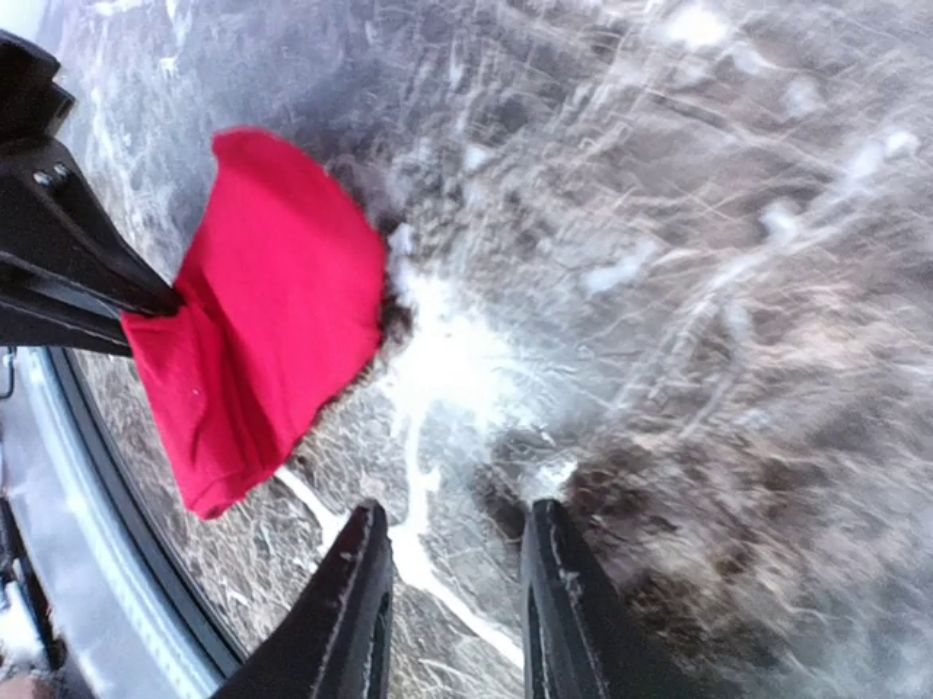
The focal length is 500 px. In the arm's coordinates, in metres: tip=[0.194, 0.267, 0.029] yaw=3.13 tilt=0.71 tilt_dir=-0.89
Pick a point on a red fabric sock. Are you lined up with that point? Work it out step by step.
Red fabric sock: pixel (273, 331)
Going straight down, the gripper lands at: (512, 487)
Error right in the picture ≈ -0.064 m
Error up in the picture ≈ 0.032 m
Picture right, in the arm's axes = (cos(yaw), sin(yaw)) = (cos(3.13), sin(3.13)) = (-1.000, 0.012)
Picture up, in the arm's axes = (-sin(yaw), cos(yaw)) = (-0.012, -1.000)
Move = error right × picture right + error up × picture up = -0.064 × (-1.000, 0.012) + 0.032 × (-0.012, -1.000) = (0.064, -0.033) m
New position = tip + move = (0.194, 0.267) + (0.064, -0.033) = (0.258, 0.234) m
Distance to move = √(0.064² + (-0.033)²) = 0.072 m
Lined up (within 0.02 m)? 0.072 ≥ 0.02, so no
